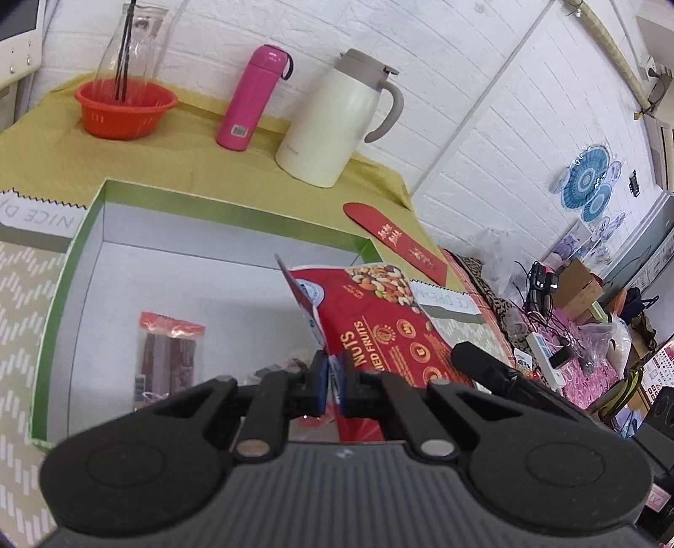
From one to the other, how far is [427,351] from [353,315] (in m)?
0.052

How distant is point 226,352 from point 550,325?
1153 millimetres

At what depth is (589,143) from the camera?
796 mm

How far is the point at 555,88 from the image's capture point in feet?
2.039

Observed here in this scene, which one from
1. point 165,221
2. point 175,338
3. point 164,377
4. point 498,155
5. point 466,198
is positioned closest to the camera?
point 164,377

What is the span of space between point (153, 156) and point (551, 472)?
50.2cm

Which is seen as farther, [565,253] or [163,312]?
[565,253]

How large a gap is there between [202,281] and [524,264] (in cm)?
106.2

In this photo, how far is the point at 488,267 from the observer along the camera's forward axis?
0.932 m

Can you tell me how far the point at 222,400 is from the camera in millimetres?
76

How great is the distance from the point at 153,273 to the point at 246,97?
0.364m

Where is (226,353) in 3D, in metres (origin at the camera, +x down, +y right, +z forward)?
(0.058, -0.096, 0.231)

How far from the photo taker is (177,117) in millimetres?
463

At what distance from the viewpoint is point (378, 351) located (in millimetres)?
169

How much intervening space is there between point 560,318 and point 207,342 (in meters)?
1.362

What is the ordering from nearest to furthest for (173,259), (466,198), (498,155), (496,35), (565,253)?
(173,259), (496,35), (498,155), (466,198), (565,253)

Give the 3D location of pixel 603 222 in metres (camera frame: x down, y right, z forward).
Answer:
(-0.298, 1.316, 1.193)

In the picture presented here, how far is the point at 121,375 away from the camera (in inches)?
6.59

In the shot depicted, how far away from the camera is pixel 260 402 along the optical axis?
0.078 m

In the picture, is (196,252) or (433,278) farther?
(433,278)

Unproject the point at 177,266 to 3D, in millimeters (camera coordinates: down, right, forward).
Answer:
(-13, -159, 262)

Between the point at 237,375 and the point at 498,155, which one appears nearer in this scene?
the point at 237,375

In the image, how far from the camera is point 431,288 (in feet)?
1.641
